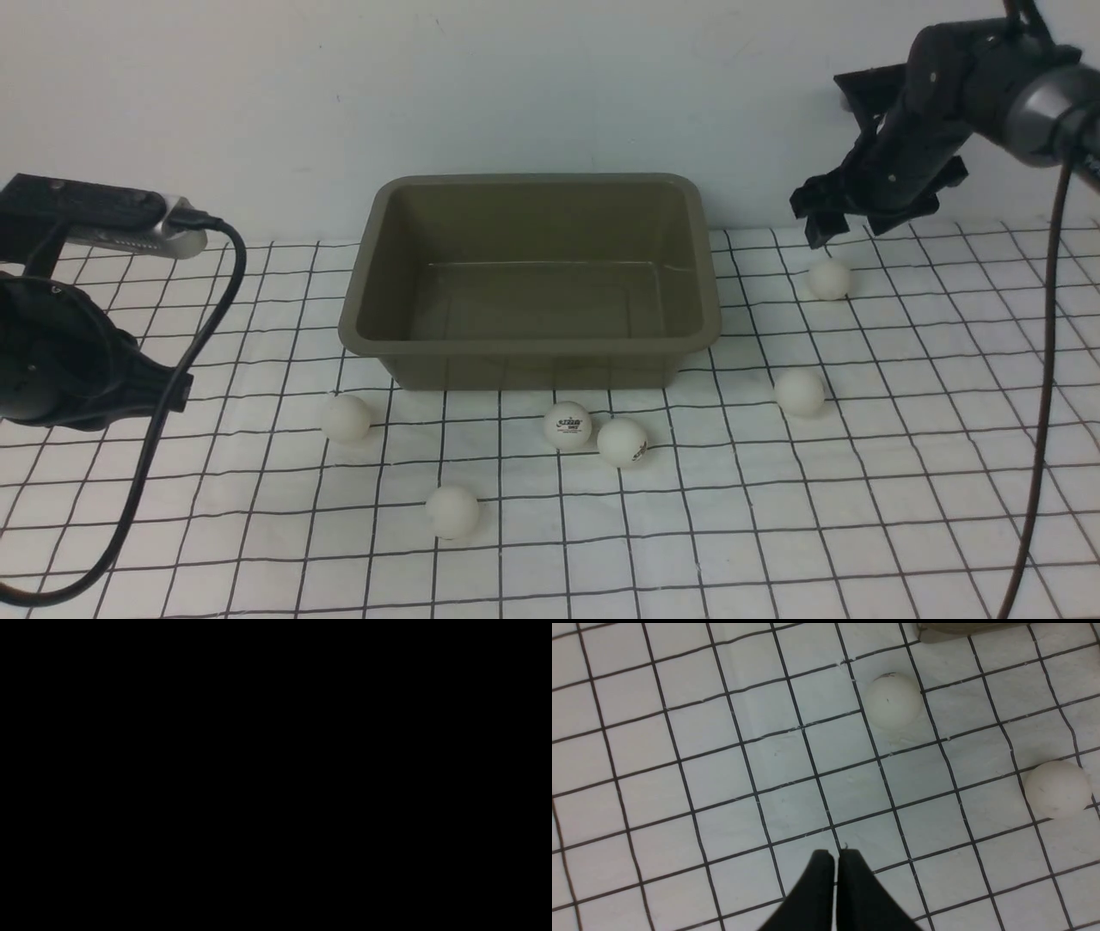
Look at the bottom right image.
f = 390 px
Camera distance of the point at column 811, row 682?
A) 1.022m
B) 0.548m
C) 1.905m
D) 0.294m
D)
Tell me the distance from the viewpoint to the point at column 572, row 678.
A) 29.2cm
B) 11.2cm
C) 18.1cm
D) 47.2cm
A)
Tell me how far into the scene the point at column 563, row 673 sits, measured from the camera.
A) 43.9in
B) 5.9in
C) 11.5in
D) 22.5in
C)
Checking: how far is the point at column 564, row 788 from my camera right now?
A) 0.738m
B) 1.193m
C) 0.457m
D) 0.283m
D)
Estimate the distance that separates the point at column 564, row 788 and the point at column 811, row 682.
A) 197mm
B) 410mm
A)
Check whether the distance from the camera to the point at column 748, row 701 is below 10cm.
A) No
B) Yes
A)
